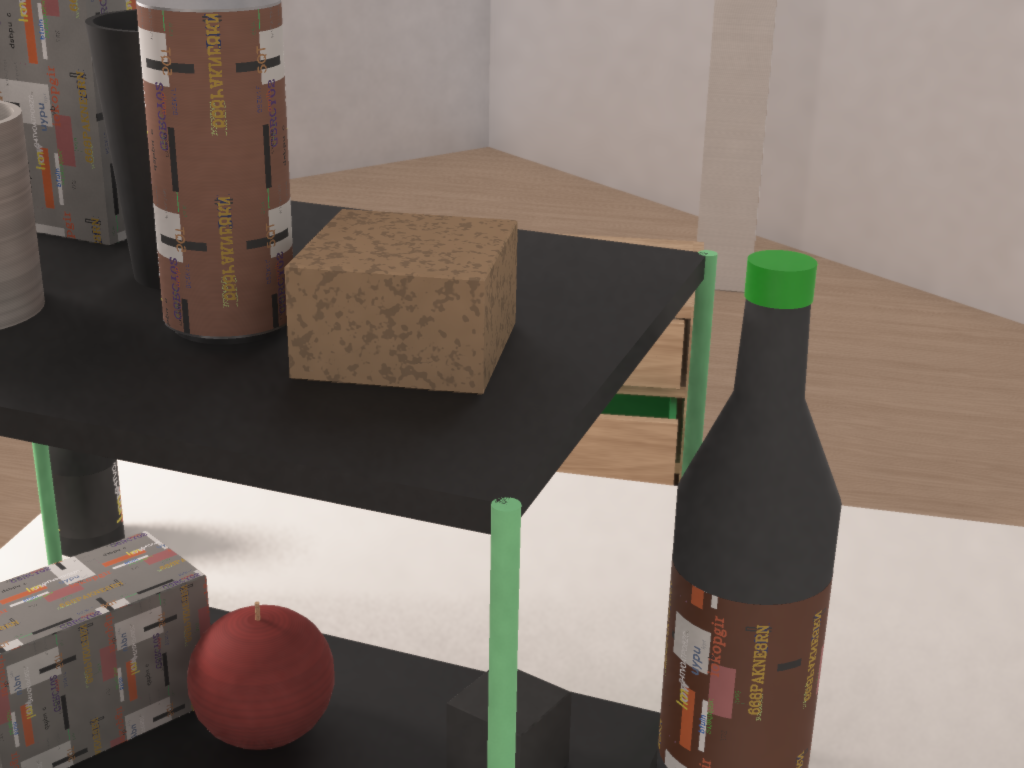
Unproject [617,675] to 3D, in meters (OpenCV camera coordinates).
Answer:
(0.063, 0.175, 0.831)

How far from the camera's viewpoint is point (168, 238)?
534mm

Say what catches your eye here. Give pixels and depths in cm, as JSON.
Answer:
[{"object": "box", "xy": [402, 301], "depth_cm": 49.8}, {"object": "cube", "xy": [533, 724], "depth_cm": 69.2}]

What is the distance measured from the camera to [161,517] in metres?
0.999

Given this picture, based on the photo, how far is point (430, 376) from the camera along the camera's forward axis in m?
0.508

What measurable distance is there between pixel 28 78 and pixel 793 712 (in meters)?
0.467

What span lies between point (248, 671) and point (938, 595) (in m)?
0.470

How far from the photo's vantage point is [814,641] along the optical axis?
0.649m

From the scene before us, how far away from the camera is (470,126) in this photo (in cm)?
454.9

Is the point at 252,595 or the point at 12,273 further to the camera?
the point at 252,595

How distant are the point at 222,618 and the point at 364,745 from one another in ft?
0.337

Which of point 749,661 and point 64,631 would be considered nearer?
point 749,661

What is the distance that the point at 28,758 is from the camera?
70.6cm

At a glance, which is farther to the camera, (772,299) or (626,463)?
(626,463)

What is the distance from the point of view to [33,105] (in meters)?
0.651

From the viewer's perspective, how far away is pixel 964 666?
2.777ft

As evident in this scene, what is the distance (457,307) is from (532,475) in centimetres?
7.6

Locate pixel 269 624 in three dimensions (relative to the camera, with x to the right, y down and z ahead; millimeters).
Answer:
(-127, 126, 725)
